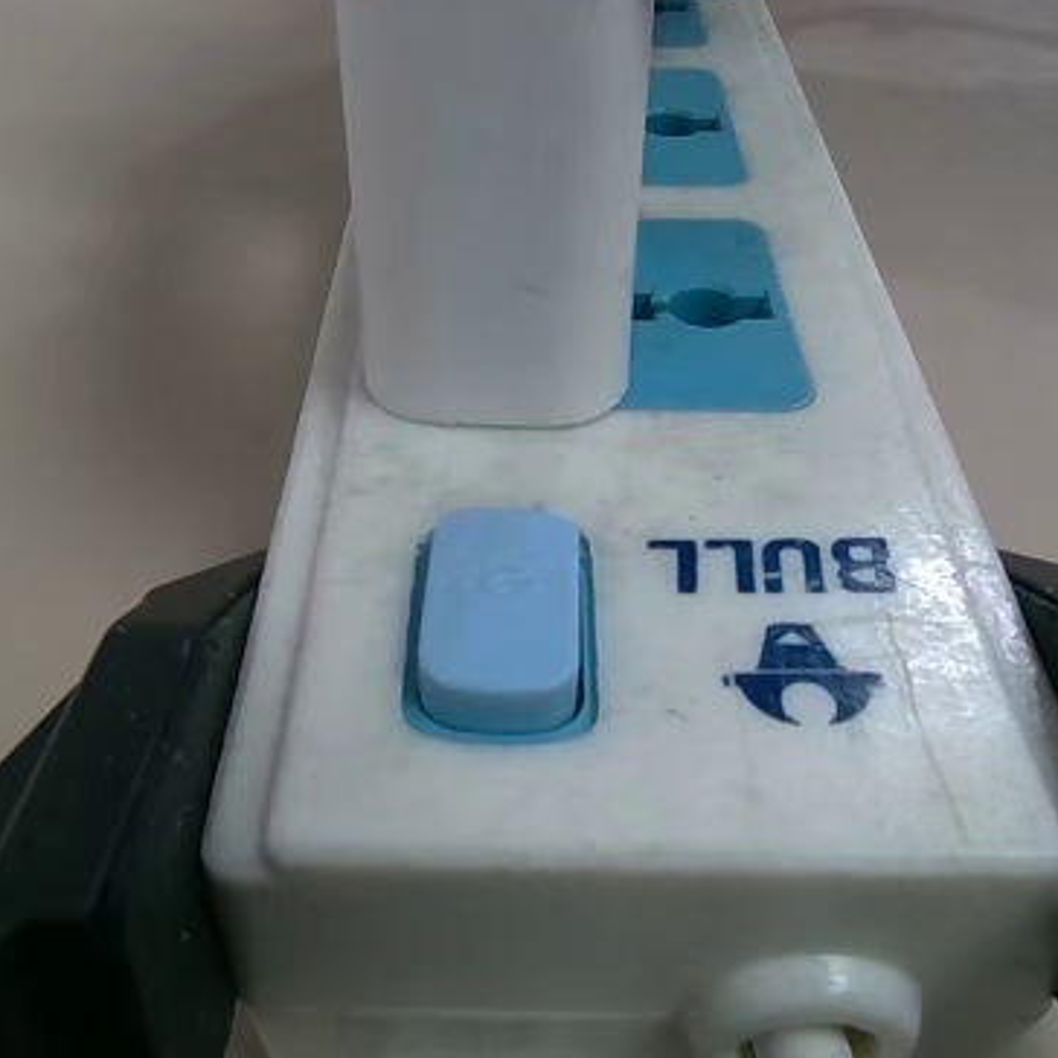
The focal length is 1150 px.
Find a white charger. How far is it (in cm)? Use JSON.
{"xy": [481, 111], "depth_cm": 8.4}
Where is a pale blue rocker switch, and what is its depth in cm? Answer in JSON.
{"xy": [498, 626], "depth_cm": 7.9}
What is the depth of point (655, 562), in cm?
8.8
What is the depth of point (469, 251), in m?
0.091
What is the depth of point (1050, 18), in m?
0.258
